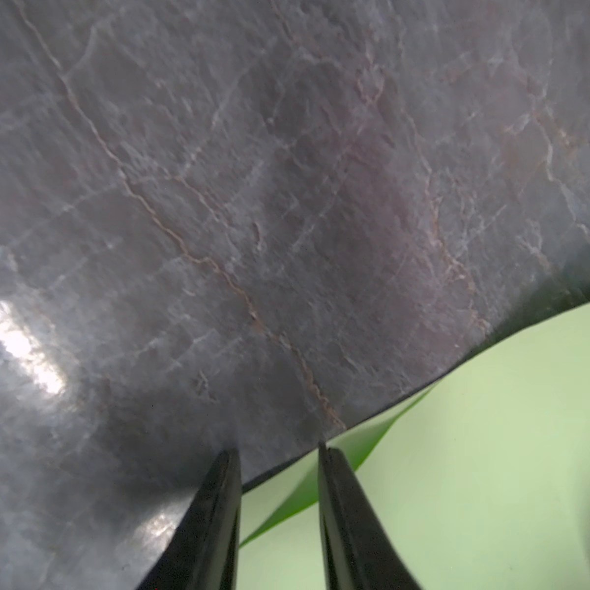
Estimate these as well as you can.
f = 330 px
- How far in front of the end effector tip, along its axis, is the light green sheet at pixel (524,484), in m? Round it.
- 0.02 metres
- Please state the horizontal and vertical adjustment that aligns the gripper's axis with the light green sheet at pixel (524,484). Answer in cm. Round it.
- Right 10 centimetres / down 4 centimetres
